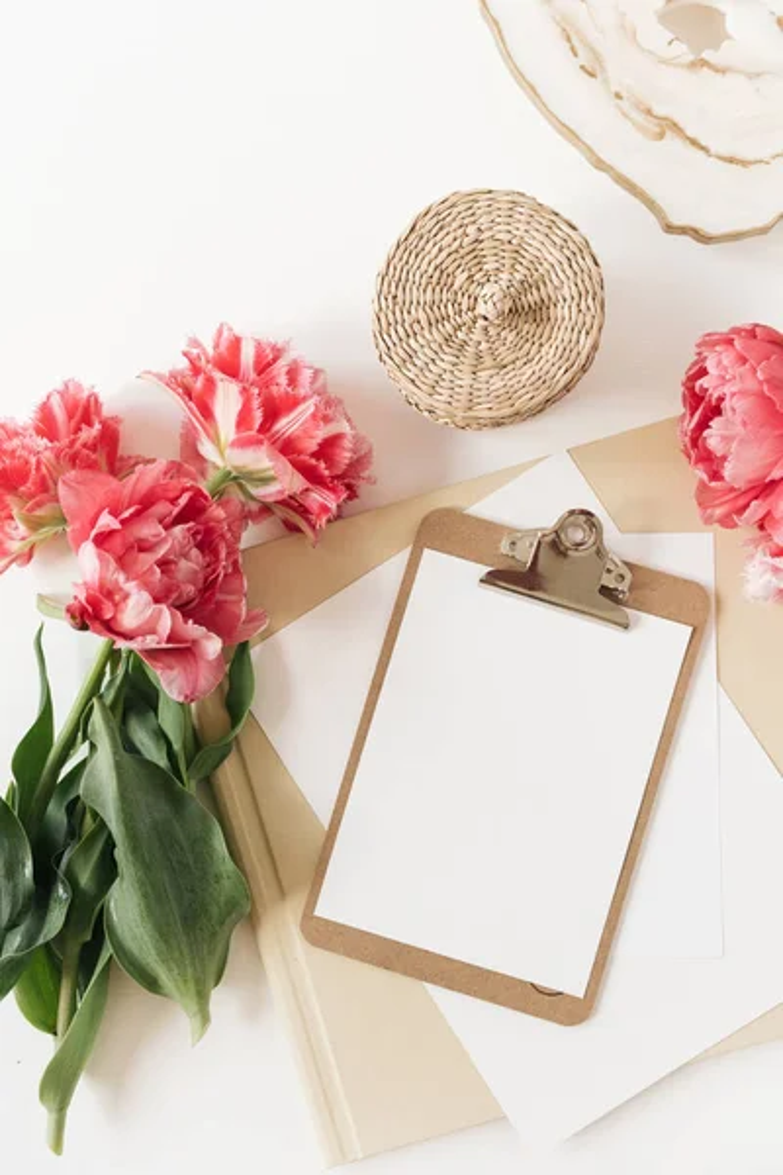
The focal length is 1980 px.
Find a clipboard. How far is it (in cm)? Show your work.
Pixel: (549, 588)
Opposite edges: (451, 987), (584, 514)
Span in pixels = √((584 − 451)² + (987 − 514)²) = 491 px
Real span ≈ 25.3 cm
Distance from the camera = focal length × real span / span in pixels = 1980 × 25.3 / 491 = 102.0 cm
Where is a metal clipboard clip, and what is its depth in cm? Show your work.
Pixel: (566, 568)
Opposite edges: (502, 545), (629, 590)
Span in pixels = √((629 − 502)² + (590 − 545)²) = 135 px
Real span ≈ 6.9 cm
Distance from the camera = focal length × real span / span in pixels = 1980 × 6.9 / 135 = 101.2 cm
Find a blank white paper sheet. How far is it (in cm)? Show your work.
Pixel: (504, 778)
Opposite edges: (449, 954), (554, 610)
Span in pixels = √((554 − 449)² + (954 − 610)²) = 360 px
Real span ≈ 18.5 cm
Distance from the camera = focal length × real span / span in pixels = 1980 × 18.5 / 360 = 101.8 cm
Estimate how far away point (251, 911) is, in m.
1.01
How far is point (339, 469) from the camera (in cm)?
95.9
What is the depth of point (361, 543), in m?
1.02
